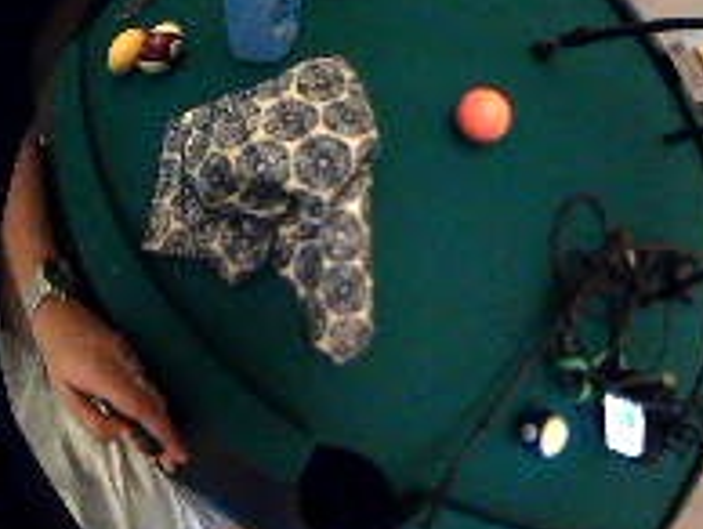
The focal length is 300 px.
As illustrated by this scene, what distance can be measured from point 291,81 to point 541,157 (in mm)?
297

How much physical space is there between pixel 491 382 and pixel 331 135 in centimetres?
27.6

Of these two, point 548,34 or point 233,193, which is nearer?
point 233,193

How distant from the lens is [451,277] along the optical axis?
272 mm

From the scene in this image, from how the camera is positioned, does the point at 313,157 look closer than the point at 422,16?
Yes

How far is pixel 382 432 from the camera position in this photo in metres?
0.255

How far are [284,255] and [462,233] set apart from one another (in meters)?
0.168

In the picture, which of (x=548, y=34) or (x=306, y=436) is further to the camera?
(x=548, y=34)

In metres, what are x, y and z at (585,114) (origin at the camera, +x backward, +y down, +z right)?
(-0.314, -0.240, 0.342)

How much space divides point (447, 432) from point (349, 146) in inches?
10.94

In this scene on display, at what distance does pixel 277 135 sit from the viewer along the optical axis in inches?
8.07

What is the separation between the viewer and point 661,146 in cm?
34.1

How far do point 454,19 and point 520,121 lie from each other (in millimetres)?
179

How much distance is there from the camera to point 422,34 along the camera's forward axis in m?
0.289

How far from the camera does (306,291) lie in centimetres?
25.1

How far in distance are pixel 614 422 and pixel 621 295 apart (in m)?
0.187

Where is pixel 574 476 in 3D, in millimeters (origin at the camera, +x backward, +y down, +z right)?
(-264, 317, 284)

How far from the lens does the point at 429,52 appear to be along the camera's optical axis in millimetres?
288

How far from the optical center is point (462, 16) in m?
0.300

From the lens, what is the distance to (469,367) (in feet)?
0.883

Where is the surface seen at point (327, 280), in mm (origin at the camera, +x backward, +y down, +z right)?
(-230, 12, -18)
